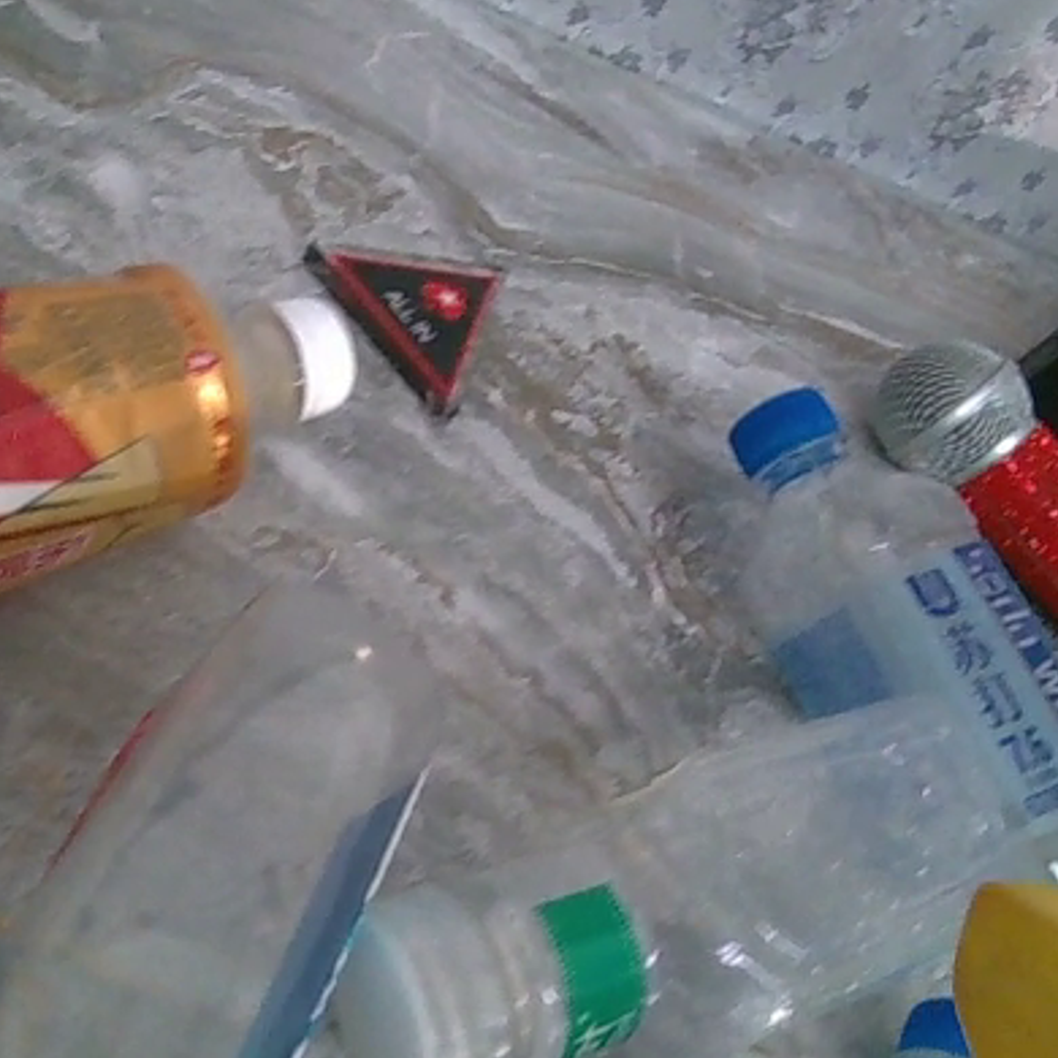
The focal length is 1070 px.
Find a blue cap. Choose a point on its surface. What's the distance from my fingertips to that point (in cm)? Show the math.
Where the fingertips would meet: at (418, 950), depth ≈ 9.3 cm
Blue cap: at (798, 419), depth ≈ 32.0 cm
Forward = object depth − fingertip depth = 32.0 − 9.3 = 22.7 cm
Right of the fingertips ≈ 11.8 cm
Down from the fingertips ≈ -7.4 cm
Total distance = √(forward² + right² + down²) = √(22.7² + 11.8² + (-7.4)²) = 26.6 cm
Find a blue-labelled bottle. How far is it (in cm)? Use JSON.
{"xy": [874, 595], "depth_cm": 28.6}
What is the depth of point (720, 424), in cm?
37.1
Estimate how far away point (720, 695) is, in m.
0.31
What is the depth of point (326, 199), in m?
0.35
